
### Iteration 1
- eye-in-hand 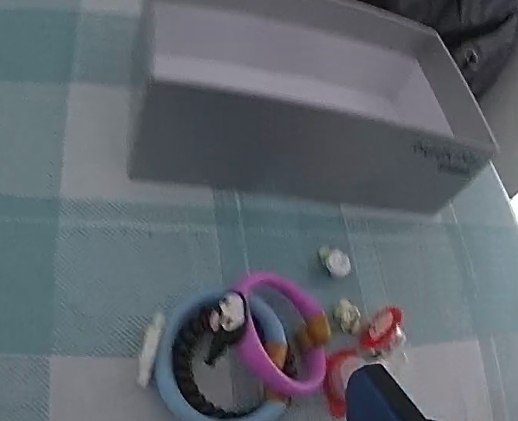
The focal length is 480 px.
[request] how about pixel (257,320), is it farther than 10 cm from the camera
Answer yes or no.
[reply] yes
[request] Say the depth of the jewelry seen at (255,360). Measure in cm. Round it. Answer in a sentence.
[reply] Along the camera's viewing axis, the jewelry seen at (255,360) is 16 cm out.

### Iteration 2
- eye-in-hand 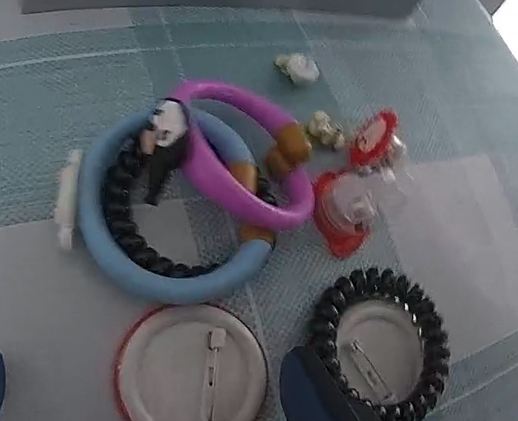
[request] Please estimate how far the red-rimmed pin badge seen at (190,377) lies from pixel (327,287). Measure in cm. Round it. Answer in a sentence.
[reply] From the red-rimmed pin badge seen at (190,377) to pixel (327,287) it is 5 cm.

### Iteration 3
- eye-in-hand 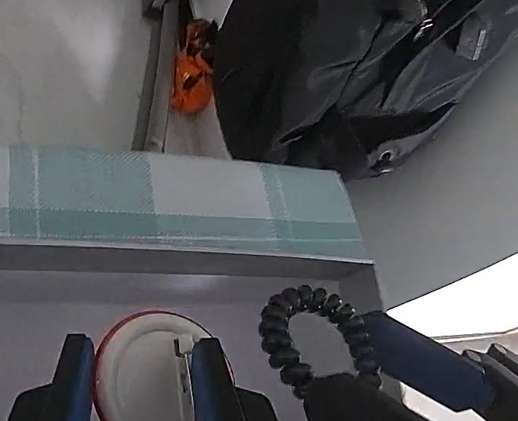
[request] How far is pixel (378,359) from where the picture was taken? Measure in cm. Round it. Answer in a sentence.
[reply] In camera coordinates, pixel (378,359) has a depth of 16 cm.

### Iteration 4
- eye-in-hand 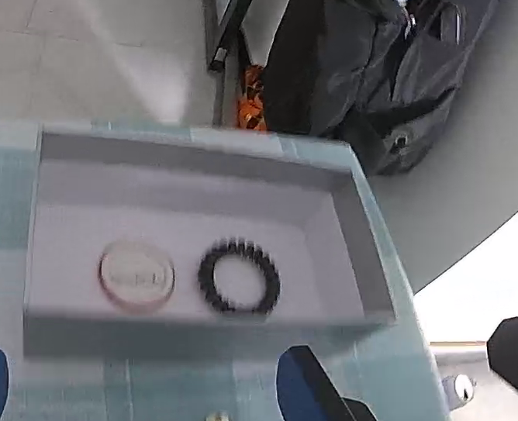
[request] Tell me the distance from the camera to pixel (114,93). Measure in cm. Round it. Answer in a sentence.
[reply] Along the camera's viewing axis, pixel (114,93) is 97 cm out.
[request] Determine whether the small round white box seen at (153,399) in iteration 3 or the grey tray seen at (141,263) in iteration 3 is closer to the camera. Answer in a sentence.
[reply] Between the small round white box seen at (153,399) in iteration 3 and the grey tray seen at (141,263) in iteration 3, the lens is nearest to the small round white box.

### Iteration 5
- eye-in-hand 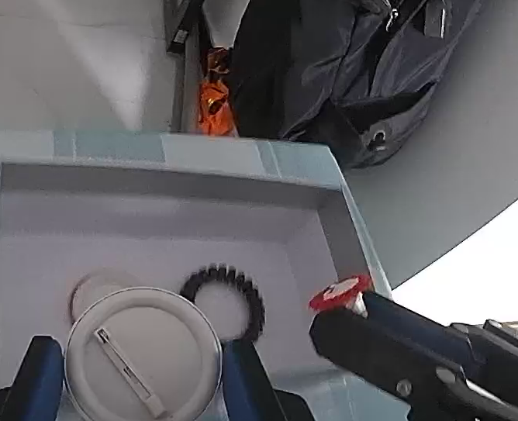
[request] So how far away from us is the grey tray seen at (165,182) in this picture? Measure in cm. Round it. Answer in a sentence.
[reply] The grey tray seen at (165,182) appears at a camera distance of 22 cm.
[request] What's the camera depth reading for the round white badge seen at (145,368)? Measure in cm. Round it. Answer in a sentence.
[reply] The round white badge seen at (145,368) has a depth from the camera of 11 cm.

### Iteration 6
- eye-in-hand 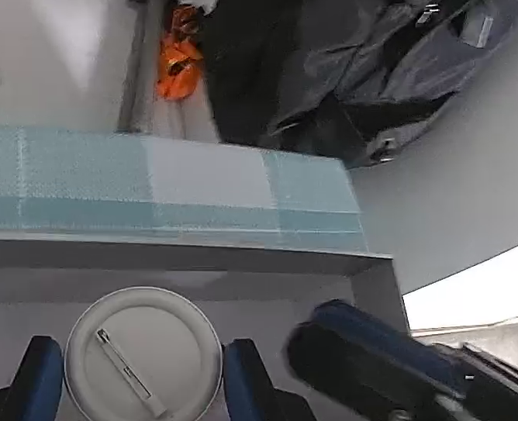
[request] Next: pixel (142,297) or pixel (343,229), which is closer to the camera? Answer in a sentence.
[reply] Measured from the camera, the closer of pixel (142,297) and pixel (343,229) is pixel (142,297).
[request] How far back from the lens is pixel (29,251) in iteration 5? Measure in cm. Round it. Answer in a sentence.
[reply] The range from the camera to pixel (29,251) in iteration 5 is 22 cm.
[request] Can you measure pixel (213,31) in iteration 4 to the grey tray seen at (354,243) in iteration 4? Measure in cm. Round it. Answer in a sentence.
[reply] The segment joining pixel (213,31) in iteration 4 and the grey tray seen at (354,243) in iteration 4 has a length of 104 cm.
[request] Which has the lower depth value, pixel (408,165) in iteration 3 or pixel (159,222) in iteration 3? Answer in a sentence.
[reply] Looking at pixel (408,165) in iteration 3 and pixel (159,222) in iteration 3, the camera sits closer to pixel (159,222) in iteration 3.
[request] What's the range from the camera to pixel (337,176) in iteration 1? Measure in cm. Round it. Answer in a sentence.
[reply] The distance between the lens and pixel (337,176) in iteration 1 is 23 cm.
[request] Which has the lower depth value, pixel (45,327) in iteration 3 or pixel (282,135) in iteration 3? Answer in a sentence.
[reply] Of pixel (282,135) in iteration 3 and pixel (45,327) in iteration 3, the one nearer the lens is pixel (45,327) in iteration 3.
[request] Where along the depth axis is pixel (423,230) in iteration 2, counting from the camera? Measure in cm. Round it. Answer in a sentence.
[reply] The range from the camera to pixel (423,230) in iteration 2 is 17 cm.
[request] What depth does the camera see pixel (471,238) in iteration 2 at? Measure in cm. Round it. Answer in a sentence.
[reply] Pixel (471,238) in iteration 2 sits 18 cm from the camera.
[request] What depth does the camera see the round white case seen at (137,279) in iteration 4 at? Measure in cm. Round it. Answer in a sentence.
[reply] The photo places the round white case seen at (137,279) in iteration 4 at a depth of 25 cm.
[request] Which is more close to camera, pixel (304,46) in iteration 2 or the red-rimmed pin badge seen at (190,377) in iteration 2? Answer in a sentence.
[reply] When pixel (304,46) in iteration 2 and the red-rimmed pin badge seen at (190,377) in iteration 2 are compared by distance to the camera, the closer is the red-rimmed pin badge seen at (190,377) in iteration 2.
